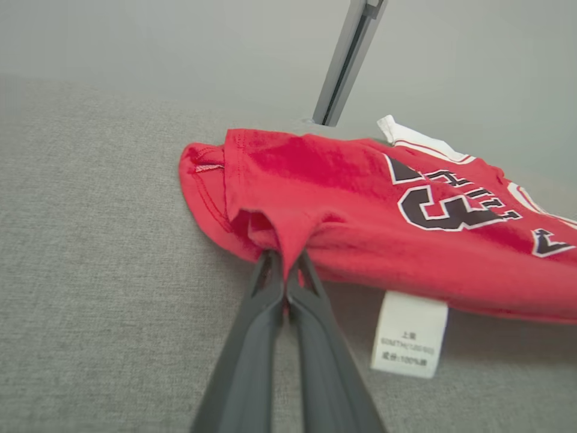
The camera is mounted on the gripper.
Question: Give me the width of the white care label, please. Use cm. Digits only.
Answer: 2.8

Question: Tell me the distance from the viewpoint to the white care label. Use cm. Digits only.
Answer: 11.8

